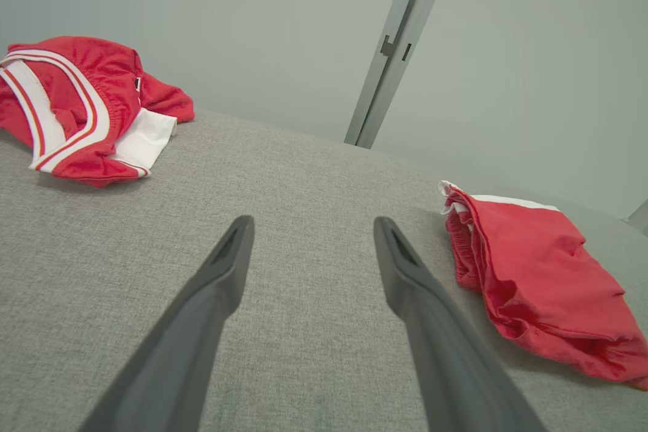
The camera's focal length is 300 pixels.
**Question:** distance camera the garment at (x=69, y=95)
Measure in m.
**Answer:** 0.272

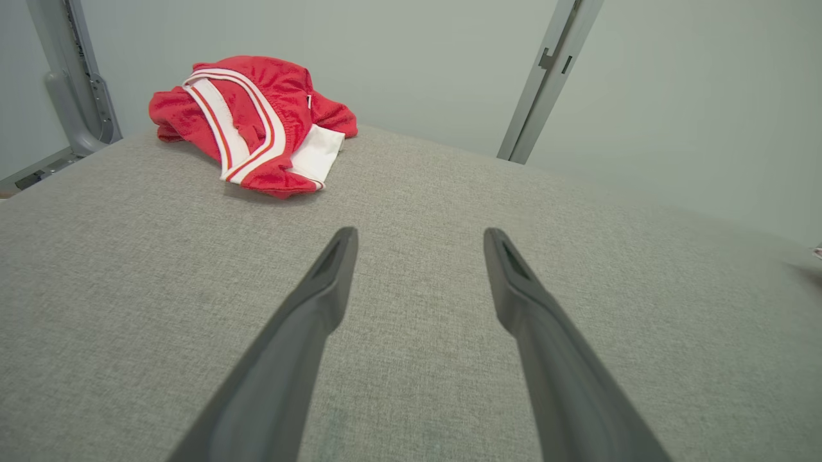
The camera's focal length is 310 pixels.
**Question:** distance camera the garment
Measure in m.
**Answer:** 0.309

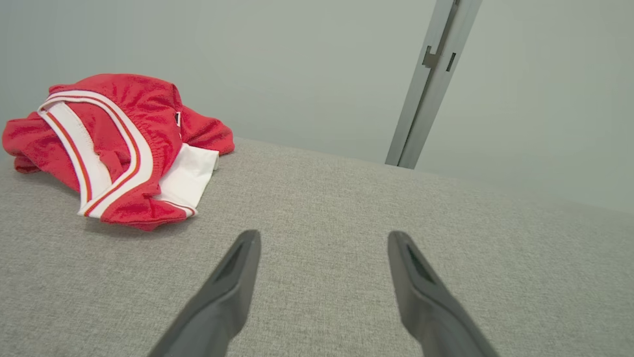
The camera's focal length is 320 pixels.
**Question:** distance camera the garment at (x=114, y=135)
Measure in m.
**Answer:** 0.289

